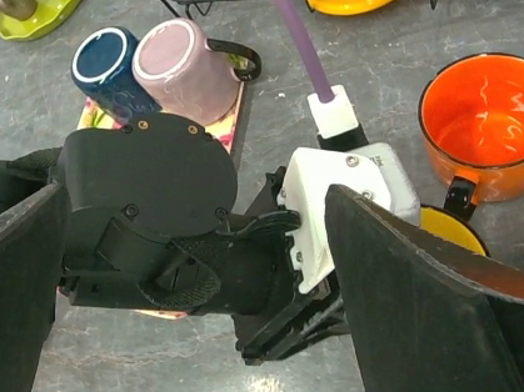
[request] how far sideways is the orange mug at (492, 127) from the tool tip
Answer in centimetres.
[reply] 23.6 cm right
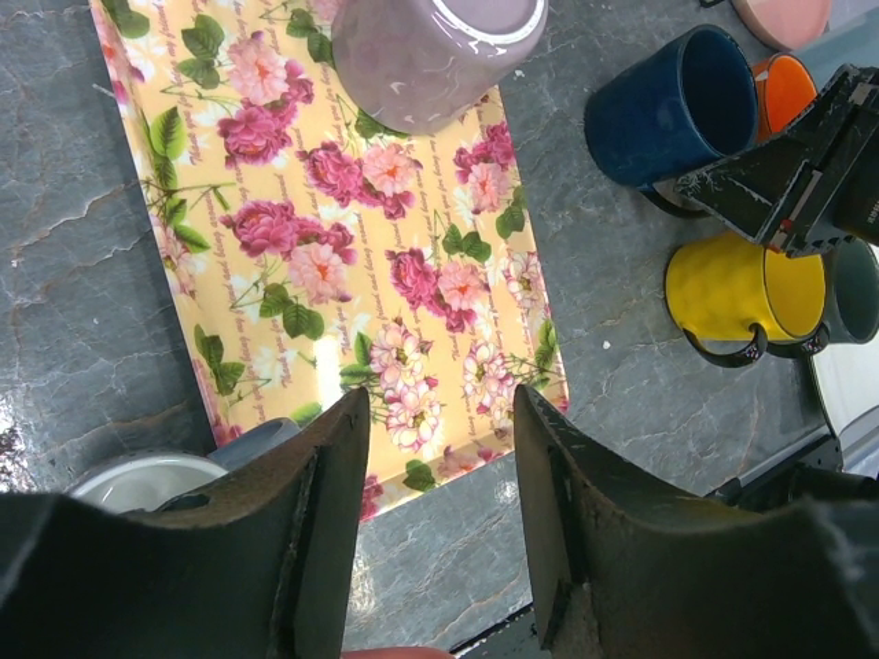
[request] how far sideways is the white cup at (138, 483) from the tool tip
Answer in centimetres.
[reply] 9.6 cm left
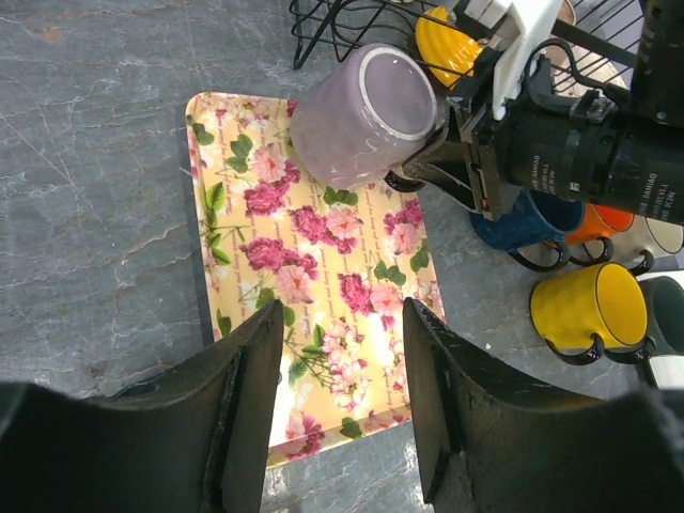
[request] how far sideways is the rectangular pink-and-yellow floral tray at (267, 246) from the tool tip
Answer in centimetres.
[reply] 6.4 cm left
